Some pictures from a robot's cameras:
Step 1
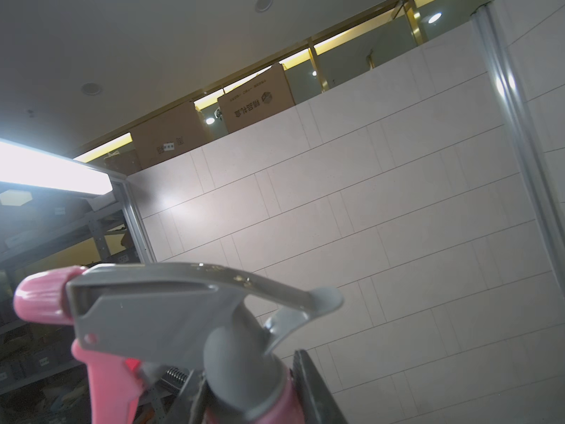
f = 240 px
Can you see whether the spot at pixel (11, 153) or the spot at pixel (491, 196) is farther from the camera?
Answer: Looks like the spot at pixel (491, 196).
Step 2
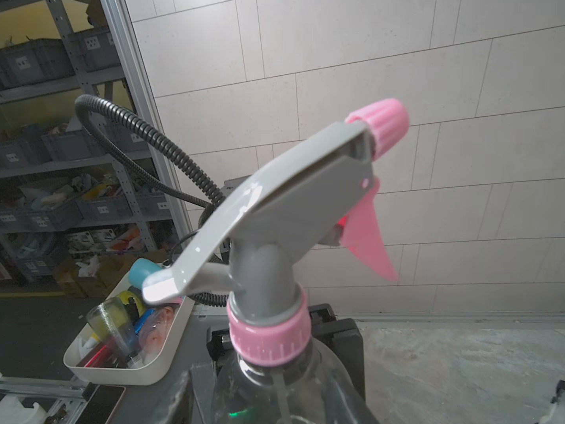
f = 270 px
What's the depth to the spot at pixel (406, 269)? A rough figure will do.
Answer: I'd say 71 centimeters.
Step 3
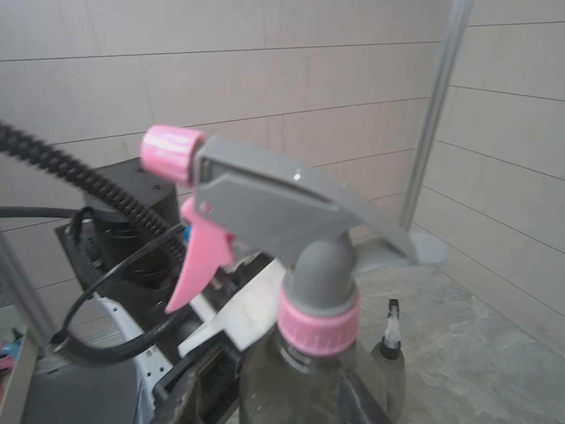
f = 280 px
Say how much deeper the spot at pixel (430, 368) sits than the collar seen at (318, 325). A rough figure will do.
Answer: It's 50 centimeters farther away.
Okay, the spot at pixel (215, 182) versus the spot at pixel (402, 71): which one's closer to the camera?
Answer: That would be the spot at pixel (215, 182).
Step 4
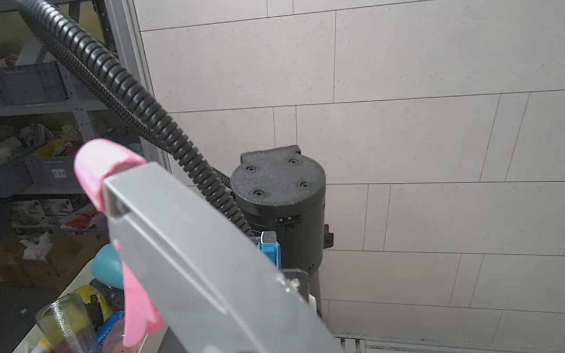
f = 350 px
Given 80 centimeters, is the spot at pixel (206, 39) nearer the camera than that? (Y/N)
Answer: Y
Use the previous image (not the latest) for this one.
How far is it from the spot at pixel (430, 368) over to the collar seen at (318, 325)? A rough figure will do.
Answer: I get 65 centimeters.
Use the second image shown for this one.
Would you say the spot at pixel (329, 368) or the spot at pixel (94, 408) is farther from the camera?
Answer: It would be the spot at pixel (94, 408).
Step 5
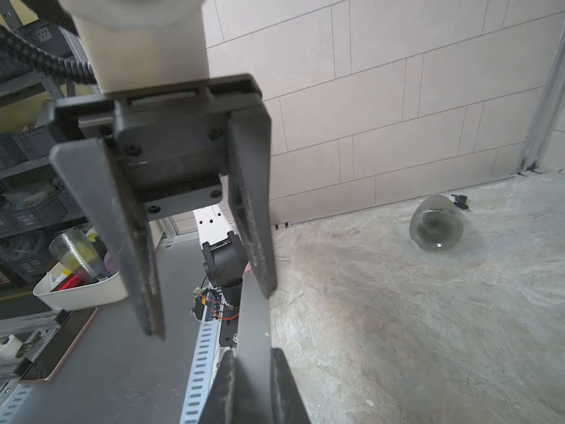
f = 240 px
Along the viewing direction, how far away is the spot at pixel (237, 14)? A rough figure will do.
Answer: Estimated at 53 centimeters.
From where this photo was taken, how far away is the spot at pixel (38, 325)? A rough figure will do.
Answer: It's about 50 centimeters away.
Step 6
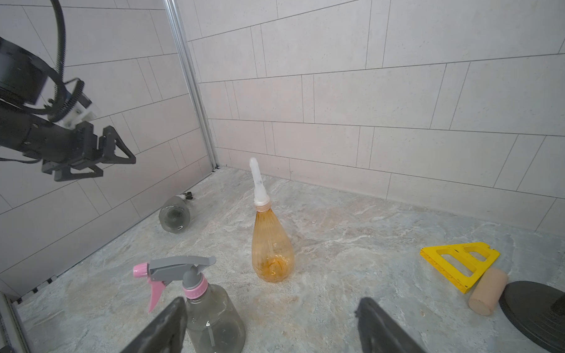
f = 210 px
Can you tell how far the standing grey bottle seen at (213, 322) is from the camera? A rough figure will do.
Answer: It's about 28 centimeters away.
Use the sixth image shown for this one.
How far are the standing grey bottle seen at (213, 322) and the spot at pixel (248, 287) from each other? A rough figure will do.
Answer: About 15 centimeters apart.
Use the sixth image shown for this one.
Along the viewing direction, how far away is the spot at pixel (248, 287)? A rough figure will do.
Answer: Depth: 43 centimeters.
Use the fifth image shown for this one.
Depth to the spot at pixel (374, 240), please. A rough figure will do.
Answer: Looks like 58 centimeters.
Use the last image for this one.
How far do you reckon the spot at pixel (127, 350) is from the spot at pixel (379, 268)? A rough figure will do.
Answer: That's roughly 47 centimeters.
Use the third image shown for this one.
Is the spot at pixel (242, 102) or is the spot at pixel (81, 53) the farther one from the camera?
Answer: the spot at pixel (242, 102)
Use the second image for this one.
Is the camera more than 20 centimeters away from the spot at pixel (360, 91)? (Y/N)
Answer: Y
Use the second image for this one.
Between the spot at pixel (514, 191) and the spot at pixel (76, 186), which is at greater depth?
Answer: That would be the spot at pixel (76, 186).
